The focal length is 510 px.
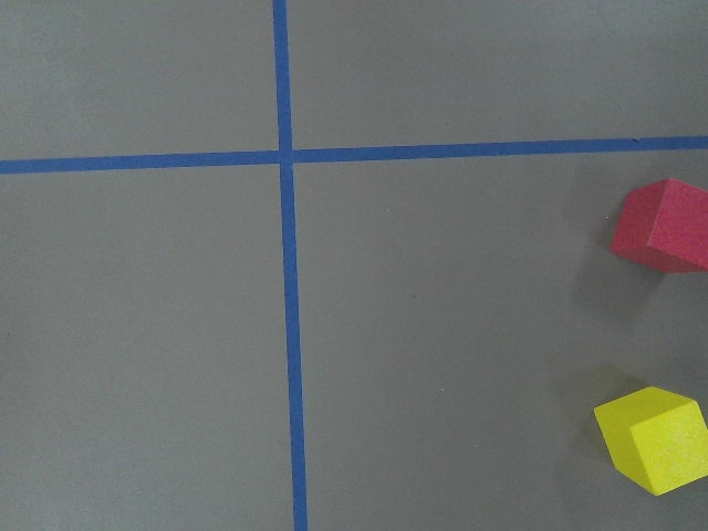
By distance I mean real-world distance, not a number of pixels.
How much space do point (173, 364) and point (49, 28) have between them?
0.267 meters

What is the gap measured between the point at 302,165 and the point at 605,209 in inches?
9.14

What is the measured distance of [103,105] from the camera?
38.0cm

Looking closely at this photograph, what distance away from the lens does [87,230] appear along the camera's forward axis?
14.89 inches

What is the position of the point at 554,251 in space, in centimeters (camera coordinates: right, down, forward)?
(15.2, -1.2, 38.8)

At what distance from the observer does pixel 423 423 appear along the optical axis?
38.3 cm

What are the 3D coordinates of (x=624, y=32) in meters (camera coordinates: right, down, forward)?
(0.208, -0.181, 0.393)

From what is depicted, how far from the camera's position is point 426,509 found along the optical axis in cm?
38.3

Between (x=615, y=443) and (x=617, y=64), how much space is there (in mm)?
283

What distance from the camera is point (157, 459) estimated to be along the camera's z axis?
1.237 feet

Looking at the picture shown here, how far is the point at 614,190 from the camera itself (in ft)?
1.282

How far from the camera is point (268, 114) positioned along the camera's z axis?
1.258ft

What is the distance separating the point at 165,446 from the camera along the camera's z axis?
37.7cm

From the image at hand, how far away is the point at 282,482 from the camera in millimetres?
380

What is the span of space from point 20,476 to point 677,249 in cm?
48.9

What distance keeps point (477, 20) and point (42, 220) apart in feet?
1.173

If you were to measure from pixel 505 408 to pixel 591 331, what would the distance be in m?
0.088

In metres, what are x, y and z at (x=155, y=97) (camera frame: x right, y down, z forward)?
(-0.148, -0.126, 0.381)
